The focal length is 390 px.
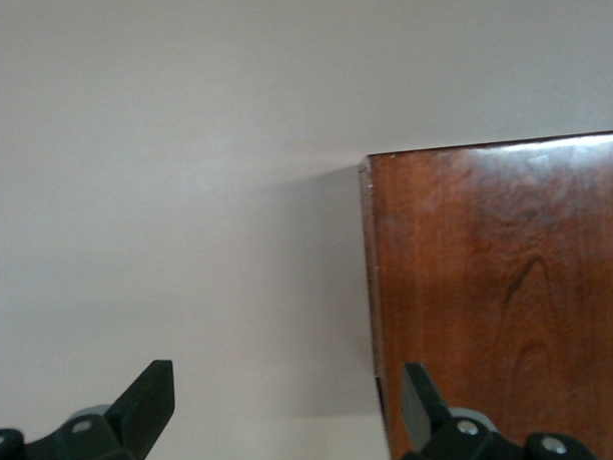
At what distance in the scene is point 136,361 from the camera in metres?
0.66

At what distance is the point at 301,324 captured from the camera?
0.63 metres

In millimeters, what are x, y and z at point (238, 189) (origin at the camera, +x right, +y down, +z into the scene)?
(-106, -63, 612)

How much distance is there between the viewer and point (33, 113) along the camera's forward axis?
2.059ft

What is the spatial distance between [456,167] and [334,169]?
0.24 meters

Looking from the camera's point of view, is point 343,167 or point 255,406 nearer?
point 343,167

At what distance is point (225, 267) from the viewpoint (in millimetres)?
629

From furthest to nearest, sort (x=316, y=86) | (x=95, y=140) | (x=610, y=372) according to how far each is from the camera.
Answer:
(x=95, y=140) > (x=316, y=86) > (x=610, y=372)

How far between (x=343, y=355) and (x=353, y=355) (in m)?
0.02

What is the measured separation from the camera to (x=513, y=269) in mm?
381

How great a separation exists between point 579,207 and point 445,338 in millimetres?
182

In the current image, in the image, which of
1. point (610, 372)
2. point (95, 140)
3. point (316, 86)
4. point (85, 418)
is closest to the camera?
point (85, 418)

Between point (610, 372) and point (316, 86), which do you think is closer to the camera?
point (610, 372)

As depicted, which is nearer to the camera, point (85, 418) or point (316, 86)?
point (85, 418)

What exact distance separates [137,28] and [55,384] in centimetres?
61.6

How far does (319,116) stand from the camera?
587 millimetres

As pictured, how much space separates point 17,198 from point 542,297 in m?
0.77

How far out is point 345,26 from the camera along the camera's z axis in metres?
0.57

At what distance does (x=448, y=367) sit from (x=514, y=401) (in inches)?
3.08

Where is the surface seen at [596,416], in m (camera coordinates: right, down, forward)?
(0.299, 0.192, 0.391)

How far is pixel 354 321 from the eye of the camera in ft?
2.03

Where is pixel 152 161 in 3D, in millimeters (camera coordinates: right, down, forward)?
(-244, -108, 619)

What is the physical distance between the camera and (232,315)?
637 millimetres
